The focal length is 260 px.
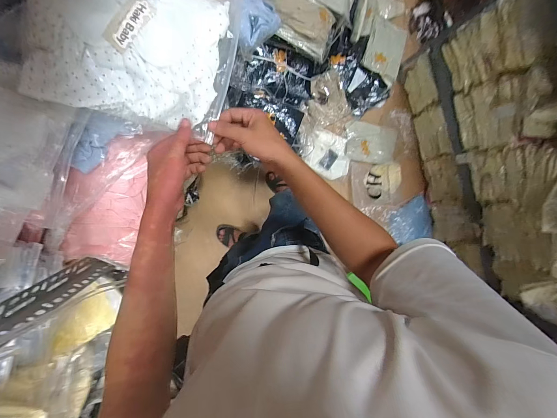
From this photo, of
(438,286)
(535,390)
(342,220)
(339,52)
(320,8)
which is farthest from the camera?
(339,52)

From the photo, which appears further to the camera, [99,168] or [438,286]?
[99,168]

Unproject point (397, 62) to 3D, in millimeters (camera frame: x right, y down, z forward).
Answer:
(578, -712, 1284)

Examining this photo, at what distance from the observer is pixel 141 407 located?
1.090ft

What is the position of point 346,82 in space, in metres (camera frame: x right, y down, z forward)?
(0.332, -0.622, 1.296)

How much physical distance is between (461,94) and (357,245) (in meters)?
0.988

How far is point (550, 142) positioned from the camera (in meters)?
0.780

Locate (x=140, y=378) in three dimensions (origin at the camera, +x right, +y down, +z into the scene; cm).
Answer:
(-17.9, 22.0, 34.3)

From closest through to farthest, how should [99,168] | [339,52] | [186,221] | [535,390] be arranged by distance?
[535,390] < [99,168] < [339,52] < [186,221]

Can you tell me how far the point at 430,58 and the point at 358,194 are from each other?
0.661 metres

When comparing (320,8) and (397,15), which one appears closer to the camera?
(320,8)

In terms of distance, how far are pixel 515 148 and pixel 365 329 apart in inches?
41.64

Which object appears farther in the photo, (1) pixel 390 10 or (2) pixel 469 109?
(1) pixel 390 10

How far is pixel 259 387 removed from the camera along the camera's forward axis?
8.86 inches

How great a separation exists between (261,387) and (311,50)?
1.000 meters

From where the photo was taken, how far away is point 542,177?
840mm

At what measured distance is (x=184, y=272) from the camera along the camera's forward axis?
141.8 cm

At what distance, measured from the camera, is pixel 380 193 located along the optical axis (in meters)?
1.389

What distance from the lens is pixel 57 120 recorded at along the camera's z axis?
43.3 cm

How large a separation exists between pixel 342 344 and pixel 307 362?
0.108ft

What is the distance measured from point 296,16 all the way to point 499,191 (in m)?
0.989

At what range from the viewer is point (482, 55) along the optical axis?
90.8cm

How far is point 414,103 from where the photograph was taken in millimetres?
1334
